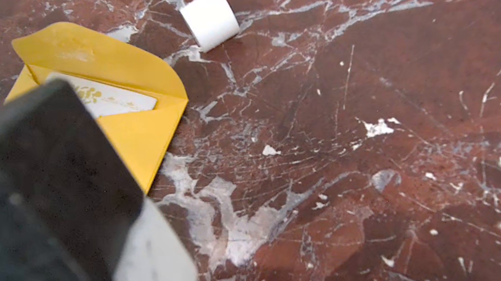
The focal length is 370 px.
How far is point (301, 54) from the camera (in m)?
0.192
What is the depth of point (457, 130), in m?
0.162
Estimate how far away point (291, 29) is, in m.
0.199
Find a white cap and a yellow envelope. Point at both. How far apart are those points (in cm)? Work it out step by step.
White cap: at (209, 16), depth ≈ 18.5 cm
Yellow envelope: at (70, 48), depth ≈ 18.5 cm
Offset in the image plane ≈ 7.1 cm
Depth offset = 18.5 − 18.5 = 0.0 cm
Straight-line distance = √(offset in the image plane² + depth offset²) = √(7.1² + 0.0²) = 7.1 cm
